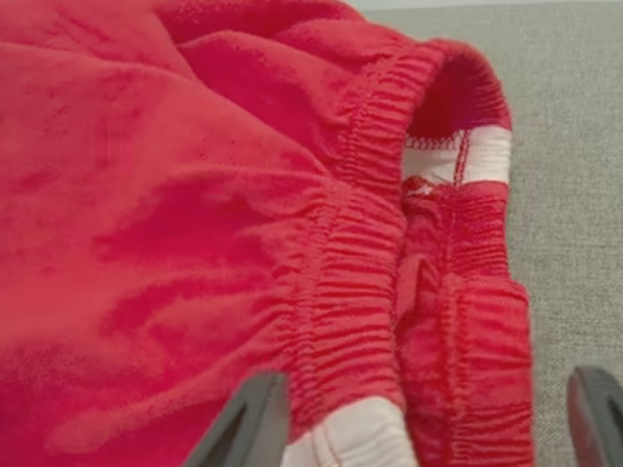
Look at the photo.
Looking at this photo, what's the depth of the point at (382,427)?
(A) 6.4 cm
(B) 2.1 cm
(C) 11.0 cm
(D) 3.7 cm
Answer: (C) 11.0 cm
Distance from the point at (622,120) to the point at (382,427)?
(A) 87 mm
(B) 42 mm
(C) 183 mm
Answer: (C) 183 mm
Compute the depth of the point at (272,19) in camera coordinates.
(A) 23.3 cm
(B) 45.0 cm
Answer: (A) 23.3 cm
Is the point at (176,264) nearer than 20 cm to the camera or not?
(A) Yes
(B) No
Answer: (A) Yes
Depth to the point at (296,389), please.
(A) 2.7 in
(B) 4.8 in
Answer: (B) 4.8 in
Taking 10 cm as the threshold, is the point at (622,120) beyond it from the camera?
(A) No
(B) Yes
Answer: (B) Yes
